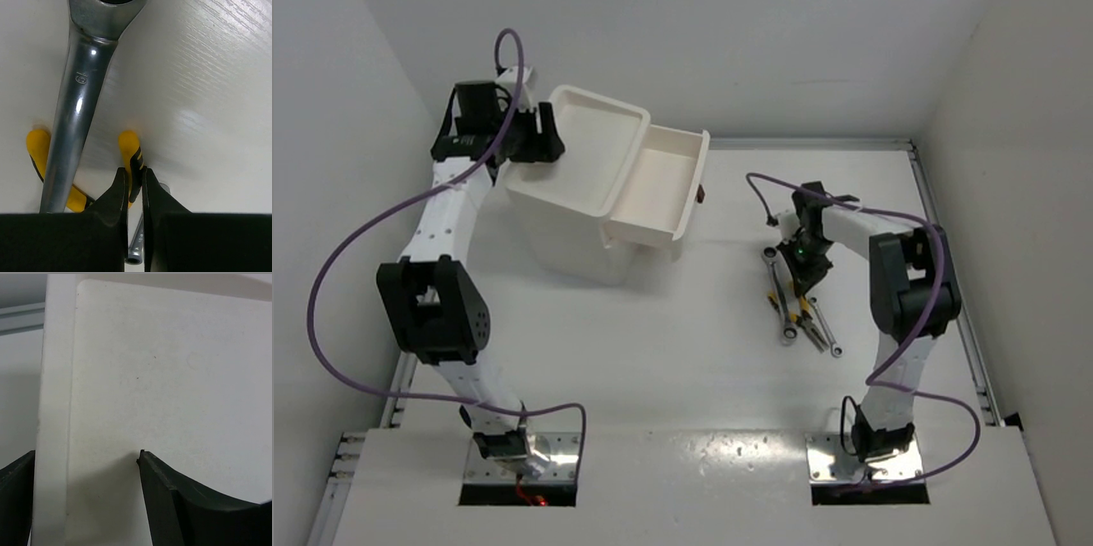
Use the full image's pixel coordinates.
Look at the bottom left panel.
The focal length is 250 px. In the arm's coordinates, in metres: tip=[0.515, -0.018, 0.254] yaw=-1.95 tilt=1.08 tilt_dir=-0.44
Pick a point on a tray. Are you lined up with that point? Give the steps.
Tray: at (55, 400)
Where the gripper would land if lowered vertically: (90, 455)
Offset right in the image ≈ -0.019 m
Offset up in the image ≈ 0.024 m
Image right, in the arm's axes = (cos(yaw), sin(yaw)) = (cos(-1.95), sin(-1.95)) = (-0.370, -0.929)
Image up, in the arm's axes = (-sin(yaw), cos(yaw)) = (0.929, -0.370)
Move = offset right * image right + offset up * image up = -0.019 * (-0.370, -0.929) + 0.024 * (0.929, -0.370) = (0.029, 0.009) m
New position = tip + move = (0.515, -0.018) + (0.029, 0.009) = (0.544, -0.009) m
Length of the move = sqrt(0.029^2 + 0.009^2) = 0.030 m
Lined up (within 0.02 m)? 0.030 >= 0.02, so no
